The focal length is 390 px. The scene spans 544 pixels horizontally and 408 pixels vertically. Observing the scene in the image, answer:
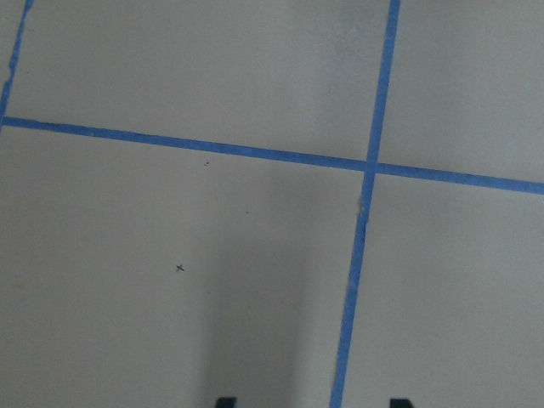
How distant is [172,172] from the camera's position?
0.392 meters

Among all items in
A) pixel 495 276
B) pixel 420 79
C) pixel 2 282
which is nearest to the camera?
pixel 495 276

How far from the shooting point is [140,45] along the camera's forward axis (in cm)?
41.2

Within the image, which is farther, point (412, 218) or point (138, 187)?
point (138, 187)

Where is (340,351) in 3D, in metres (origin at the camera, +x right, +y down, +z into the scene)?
(0.061, 0.135, 0.357)

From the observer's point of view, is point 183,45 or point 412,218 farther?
point 183,45

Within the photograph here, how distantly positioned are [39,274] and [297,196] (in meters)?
0.272

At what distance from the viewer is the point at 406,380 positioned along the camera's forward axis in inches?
13.70

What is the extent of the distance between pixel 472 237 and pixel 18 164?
45.8 cm

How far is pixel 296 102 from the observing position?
0.386 metres

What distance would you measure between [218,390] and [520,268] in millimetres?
295

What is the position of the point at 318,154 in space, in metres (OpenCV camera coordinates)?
(0.044, -0.047, 0.378)

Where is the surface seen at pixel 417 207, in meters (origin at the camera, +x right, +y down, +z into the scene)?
(0.133, 0.005, 0.362)

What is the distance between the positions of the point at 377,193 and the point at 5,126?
1.297 feet

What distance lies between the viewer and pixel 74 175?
0.404m

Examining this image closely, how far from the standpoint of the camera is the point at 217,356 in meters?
0.369

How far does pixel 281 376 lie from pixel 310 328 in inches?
2.00

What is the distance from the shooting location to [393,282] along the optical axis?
0.358 m

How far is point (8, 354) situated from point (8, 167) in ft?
0.630

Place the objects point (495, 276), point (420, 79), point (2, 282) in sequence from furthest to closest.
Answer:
point (2, 282)
point (420, 79)
point (495, 276)

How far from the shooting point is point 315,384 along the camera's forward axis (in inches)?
14.01

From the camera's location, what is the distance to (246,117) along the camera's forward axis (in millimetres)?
390

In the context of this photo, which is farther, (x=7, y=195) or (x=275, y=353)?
(x=7, y=195)
